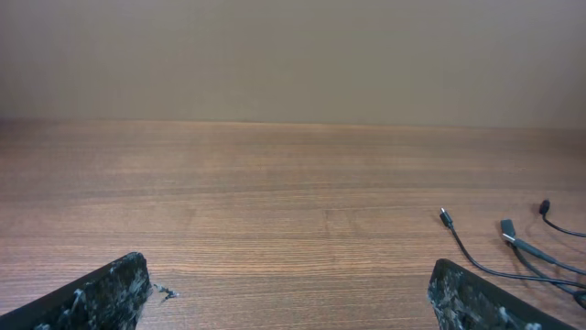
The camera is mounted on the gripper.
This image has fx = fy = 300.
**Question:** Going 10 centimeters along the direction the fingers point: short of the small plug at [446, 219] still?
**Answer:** Yes

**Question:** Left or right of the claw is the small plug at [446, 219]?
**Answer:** Right

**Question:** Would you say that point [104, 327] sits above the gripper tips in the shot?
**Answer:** No

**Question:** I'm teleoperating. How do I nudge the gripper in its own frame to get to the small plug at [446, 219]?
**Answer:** 19.2 centimeters to the right, then 15.2 centimeters down, then 23.4 centimeters forward

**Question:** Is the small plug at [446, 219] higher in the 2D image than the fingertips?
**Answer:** Yes

